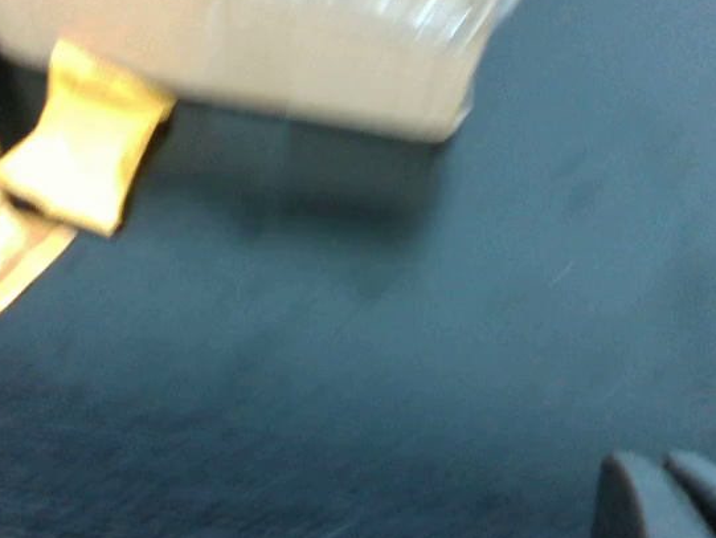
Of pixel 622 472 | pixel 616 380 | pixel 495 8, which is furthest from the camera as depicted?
pixel 616 380

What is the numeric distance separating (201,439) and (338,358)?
0.09m

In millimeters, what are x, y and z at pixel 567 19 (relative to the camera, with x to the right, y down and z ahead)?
(144, -172, 570)

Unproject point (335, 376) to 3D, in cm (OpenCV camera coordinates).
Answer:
(-1.3, 6.0, 44.5)

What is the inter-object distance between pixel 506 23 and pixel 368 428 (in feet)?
0.99

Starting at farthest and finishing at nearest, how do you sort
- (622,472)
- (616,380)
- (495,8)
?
(616,380) → (495,8) → (622,472)

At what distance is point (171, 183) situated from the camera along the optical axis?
48.6 cm

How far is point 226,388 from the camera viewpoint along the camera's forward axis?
435 millimetres

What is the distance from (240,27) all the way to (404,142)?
130 mm

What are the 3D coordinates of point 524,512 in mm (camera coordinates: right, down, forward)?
(88, 128, 424)

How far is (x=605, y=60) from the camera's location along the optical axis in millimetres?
559

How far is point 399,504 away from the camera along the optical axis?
1.373ft

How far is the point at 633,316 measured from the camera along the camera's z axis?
481 millimetres

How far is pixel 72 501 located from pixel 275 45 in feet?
0.87

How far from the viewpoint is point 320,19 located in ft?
1.38

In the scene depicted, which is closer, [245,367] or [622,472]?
[622,472]

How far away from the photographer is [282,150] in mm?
504

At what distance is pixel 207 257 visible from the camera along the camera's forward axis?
0.47 meters

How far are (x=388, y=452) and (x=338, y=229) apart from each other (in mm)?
137

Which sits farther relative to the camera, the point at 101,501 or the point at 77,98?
the point at 77,98

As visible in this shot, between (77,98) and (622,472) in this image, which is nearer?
(622,472)

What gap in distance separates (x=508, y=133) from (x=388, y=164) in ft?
0.27

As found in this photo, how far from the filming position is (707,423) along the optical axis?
0.46m
